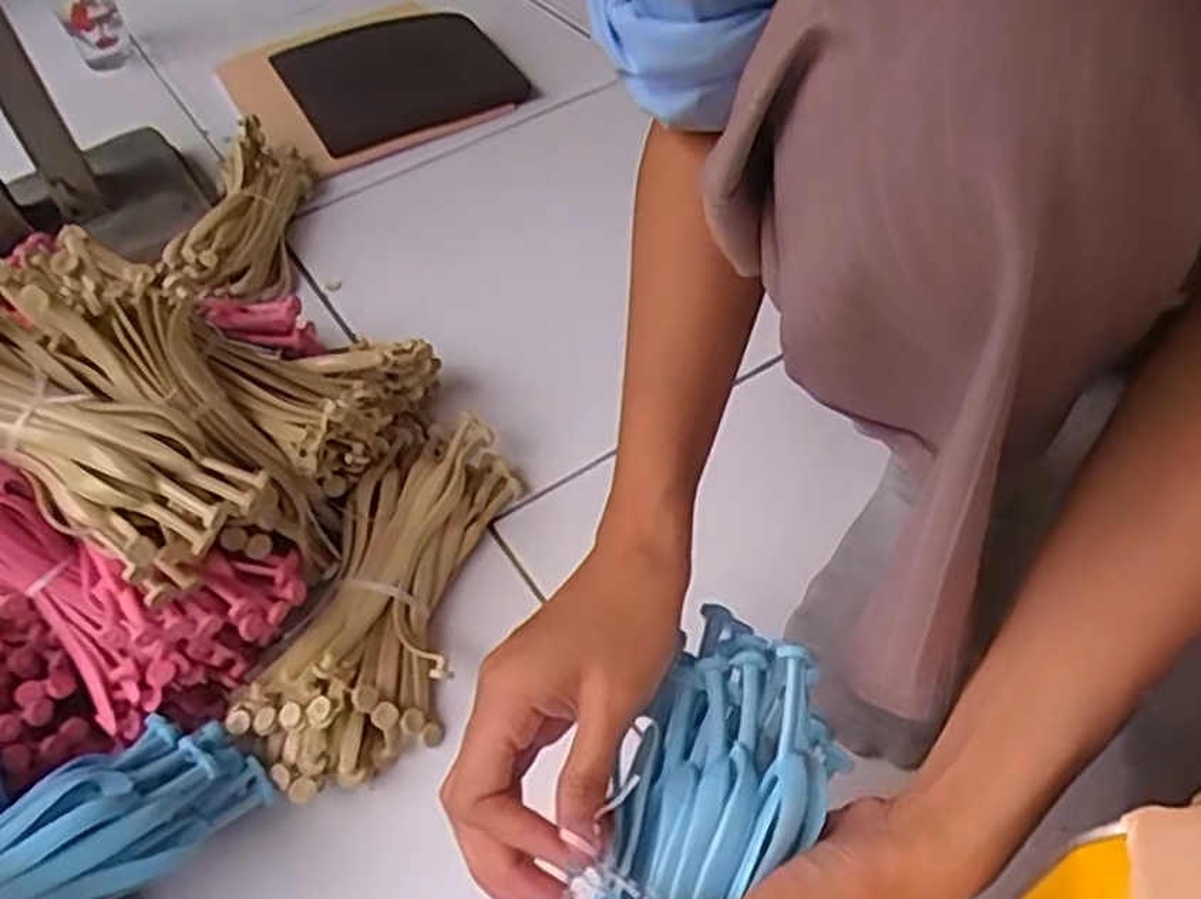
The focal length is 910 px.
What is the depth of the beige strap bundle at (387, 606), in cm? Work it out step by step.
Edge pixels: (491, 434), (281, 794)
Physical size ≈ 23.7 cm
Size in pixels = √((491 − 281)² + (794 − 434)²) = 417 px
Distance = focal length × physical size ÷ size in pixels = 910 × 23.7 ÷ 417 = 51.7 cm
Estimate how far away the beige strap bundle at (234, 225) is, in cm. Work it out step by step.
Edge pixels: (291, 148), (200, 298)
Physical size ≈ 14.6 cm
Size in pixels = √((291 − 200)² + (298 − 148)²) = 175 px
Distance = focal length × physical size ÷ size in pixels = 910 × 14.6 ÷ 175 = 75.9 cm
